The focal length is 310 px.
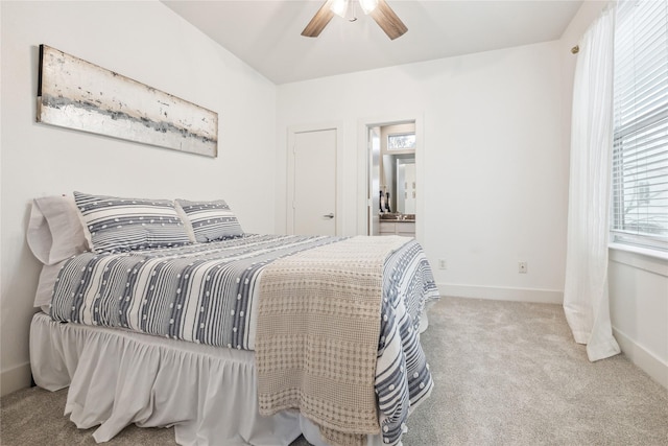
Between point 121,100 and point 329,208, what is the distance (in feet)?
7.85

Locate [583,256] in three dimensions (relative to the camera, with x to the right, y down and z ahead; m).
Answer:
(1.84, 0.25, 2.28)

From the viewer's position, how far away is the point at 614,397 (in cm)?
152

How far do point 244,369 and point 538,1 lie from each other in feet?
11.0

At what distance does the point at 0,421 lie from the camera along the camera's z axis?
1.38 metres

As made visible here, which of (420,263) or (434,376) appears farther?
(420,263)

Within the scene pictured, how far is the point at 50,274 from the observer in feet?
5.56

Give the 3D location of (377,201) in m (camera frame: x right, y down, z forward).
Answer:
(0.59, -0.30, 4.21)

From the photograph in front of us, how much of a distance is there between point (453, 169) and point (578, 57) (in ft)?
4.45

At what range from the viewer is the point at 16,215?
167 cm

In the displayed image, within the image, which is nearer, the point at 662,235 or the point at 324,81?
the point at 662,235

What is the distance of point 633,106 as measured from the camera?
6.50 ft

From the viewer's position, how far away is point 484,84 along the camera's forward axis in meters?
3.31

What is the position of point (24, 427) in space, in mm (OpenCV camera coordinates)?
(-1333, 881, 1337)

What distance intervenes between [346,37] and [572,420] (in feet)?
10.8

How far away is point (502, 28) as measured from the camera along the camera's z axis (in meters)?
2.88

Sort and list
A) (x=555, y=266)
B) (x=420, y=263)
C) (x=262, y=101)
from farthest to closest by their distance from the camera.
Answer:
(x=262, y=101) → (x=555, y=266) → (x=420, y=263)

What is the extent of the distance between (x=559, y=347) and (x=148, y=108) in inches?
135

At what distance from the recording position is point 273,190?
4.17m

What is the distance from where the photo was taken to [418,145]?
353 centimetres

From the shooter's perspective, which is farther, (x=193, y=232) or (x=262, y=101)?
(x=262, y=101)

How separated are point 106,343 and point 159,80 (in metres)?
2.04

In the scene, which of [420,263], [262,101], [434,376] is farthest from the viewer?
[262,101]
